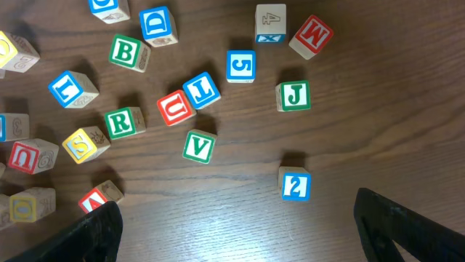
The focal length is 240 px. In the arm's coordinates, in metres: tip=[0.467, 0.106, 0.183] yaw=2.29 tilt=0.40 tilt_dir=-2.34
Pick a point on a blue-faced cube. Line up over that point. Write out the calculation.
Blue-faced cube: pixel (157, 20)
Spot straight below the gripper: (235, 154)
Gap right in the image ≈ -0.084 m
Gap up in the image ≈ 0.144 m
Image right, in the arm's axes = (cos(yaw), sin(yaw)) = (cos(2.29), sin(2.29)) = (-0.659, 0.752)
Image up, in the arm's axes = (-sin(yaw), cos(yaw)) = (-0.752, -0.659)
Move = gap right * image right + gap up * image up = -0.084 * (-0.659, 0.752) + 0.144 * (-0.752, -0.659) = (-0.053, -0.158) m
Target = tip + move = (0.467, 0.106) + (-0.053, -0.158) = (0.414, -0.052) m
Distance to move = sqrt((-0.053)^2 + (-0.158)^2) = 0.167 m
Lined up before the move (within 0.02 m)? 0.167 >= 0.02, so no
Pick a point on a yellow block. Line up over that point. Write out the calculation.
Yellow block: pixel (80, 146)
Spot straight below the gripper: (235, 154)
Gap right in the image ≈ -0.171 m
Gap up in the image ≈ 0.011 m
Image right, in the arm's axes = (cos(yaw), sin(yaw)) = (cos(2.29), sin(2.29)) = (-0.659, 0.752)
Image up, in the arm's axes = (-sin(yaw), cos(yaw)) = (-0.752, -0.659)
Move = gap right * image right + gap up * image up = -0.171 * (-0.659, 0.752) + 0.011 * (-0.752, -0.659) = (0.104, -0.136) m
Target = tip + move = (0.467, 0.106) + (0.104, -0.136) = (0.571, -0.030) m
Distance to move = sqrt(0.104^2 + (-0.136)^2) = 0.171 m
Lined up before the move (within 0.02 m)? 0.171 >= 0.02, so no
